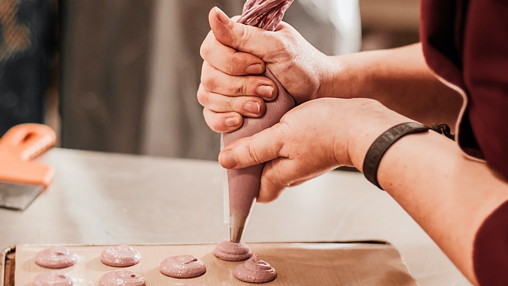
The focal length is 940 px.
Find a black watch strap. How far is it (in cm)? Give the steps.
Pixel: (385, 146)
Opposite edges: (362, 172), (411, 122)
Apparent span = √((411 − 362)² + (172 − 122)²) = 70 px
True span ≈ 5.8 cm
Distance = focal length × true span ÷ apparent span = 940 × 5.8 ÷ 70 = 77.9 cm
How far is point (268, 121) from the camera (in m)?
0.86
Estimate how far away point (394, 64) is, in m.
0.99
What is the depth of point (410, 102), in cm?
100.5
